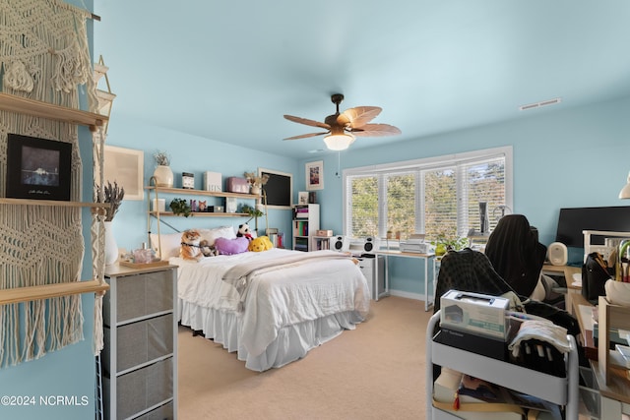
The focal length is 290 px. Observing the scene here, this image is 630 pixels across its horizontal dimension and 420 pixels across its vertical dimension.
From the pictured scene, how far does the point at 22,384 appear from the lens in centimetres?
105

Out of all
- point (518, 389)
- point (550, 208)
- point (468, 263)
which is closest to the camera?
point (518, 389)

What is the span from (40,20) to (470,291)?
7.02 ft

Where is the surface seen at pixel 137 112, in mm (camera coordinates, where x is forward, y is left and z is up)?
(3312, 2056, 1128)

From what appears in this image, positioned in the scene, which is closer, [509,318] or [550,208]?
[509,318]

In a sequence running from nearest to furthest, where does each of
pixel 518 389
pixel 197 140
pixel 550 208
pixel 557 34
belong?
pixel 518 389 → pixel 557 34 → pixel 550 208 → pixel 197 140

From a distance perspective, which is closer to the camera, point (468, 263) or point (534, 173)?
point (468, 263)

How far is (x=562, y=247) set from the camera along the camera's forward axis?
9.62 ft

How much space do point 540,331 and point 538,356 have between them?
80 millimetres

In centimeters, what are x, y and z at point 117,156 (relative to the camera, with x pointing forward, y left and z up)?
(344, 237, 64)

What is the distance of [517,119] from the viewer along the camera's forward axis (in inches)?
138

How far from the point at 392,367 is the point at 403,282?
2.25 meters

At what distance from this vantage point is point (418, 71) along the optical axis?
234 cm

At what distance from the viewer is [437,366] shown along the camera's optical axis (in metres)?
1.28

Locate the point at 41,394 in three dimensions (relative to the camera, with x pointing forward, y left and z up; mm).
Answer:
(1095, 1045, -708)

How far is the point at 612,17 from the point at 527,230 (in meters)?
1.39

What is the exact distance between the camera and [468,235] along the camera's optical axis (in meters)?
3.41

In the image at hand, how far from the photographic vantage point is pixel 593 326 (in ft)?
3.51

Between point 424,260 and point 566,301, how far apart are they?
194cm

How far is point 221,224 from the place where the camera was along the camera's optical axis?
4562 millimetres

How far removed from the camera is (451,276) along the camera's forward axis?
143 cm

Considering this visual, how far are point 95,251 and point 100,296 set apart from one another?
0.19 meters

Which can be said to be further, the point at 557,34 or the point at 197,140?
the point at 197,140
